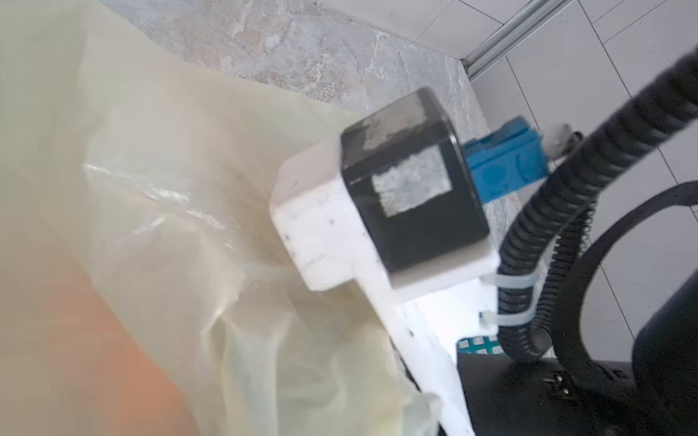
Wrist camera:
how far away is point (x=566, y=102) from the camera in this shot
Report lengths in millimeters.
836 mm

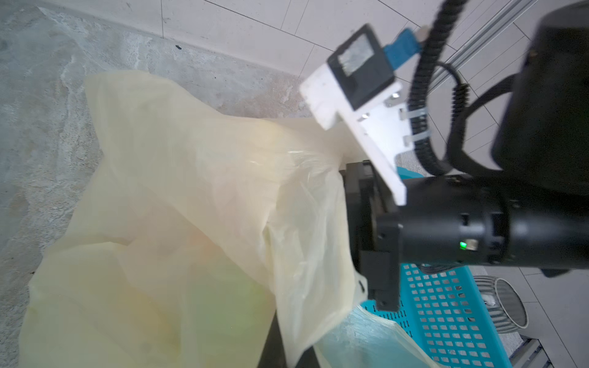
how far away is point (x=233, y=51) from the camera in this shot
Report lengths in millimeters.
456 mm

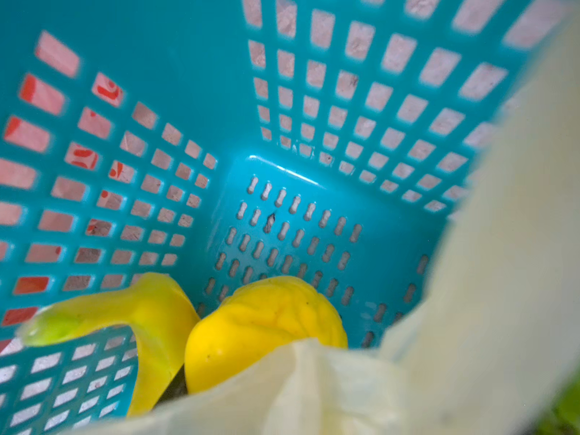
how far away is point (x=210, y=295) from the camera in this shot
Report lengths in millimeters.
140 mm

